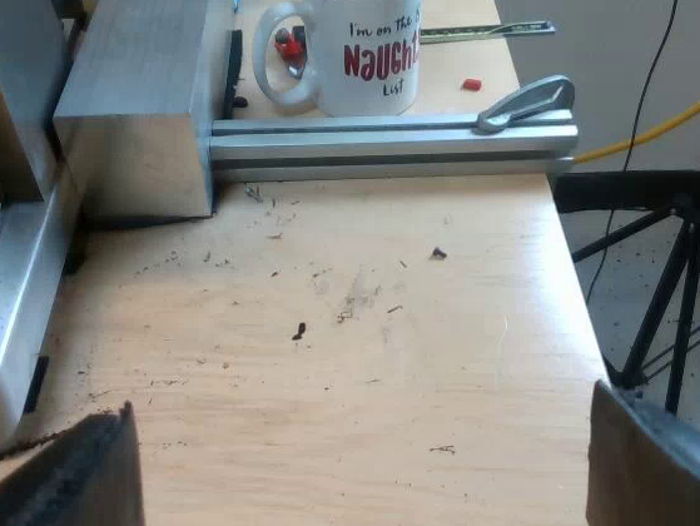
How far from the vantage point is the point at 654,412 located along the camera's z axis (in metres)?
0.095

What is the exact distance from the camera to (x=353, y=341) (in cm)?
41.8

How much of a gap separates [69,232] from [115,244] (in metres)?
0.038

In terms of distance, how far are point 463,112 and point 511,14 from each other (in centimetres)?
80.4

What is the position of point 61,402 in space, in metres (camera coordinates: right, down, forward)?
(-0.147, 0.072, 0.393)

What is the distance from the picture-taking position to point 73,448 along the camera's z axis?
0.284ft

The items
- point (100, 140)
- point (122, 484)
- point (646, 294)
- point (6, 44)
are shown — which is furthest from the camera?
point (646, 294)

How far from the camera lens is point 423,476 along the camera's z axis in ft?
1.174

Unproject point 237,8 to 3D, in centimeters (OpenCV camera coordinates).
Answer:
(-9.8, -22.1, 67.7)

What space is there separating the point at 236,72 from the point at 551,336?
0.330m

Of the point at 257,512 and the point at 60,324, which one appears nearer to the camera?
the point at 257,512

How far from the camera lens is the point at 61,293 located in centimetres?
44.9

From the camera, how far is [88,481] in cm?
8.3

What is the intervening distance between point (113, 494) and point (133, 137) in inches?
14.84

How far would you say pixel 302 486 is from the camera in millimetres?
356

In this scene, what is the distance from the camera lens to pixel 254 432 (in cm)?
37.7

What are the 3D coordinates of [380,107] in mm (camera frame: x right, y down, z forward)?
(22, -112, 551)

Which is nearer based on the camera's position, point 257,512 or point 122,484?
point 122,484

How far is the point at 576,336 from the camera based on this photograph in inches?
16.38

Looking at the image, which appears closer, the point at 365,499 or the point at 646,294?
the point at 365,499

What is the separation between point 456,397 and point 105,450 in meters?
0.315

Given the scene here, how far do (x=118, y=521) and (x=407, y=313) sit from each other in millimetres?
343

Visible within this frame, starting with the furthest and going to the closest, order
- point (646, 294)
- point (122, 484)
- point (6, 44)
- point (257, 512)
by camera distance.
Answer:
point (646, 294), point (6, 44), point (257, 512), point (122, 484)
